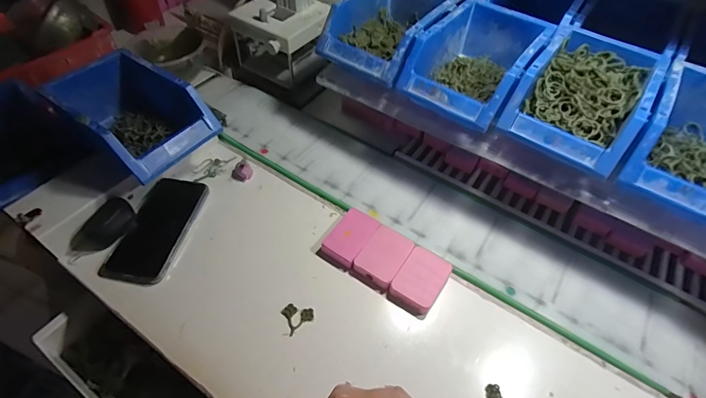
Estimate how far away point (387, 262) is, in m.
0.45
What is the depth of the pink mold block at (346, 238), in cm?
47.9
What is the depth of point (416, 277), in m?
0.43
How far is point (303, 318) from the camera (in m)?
0.42
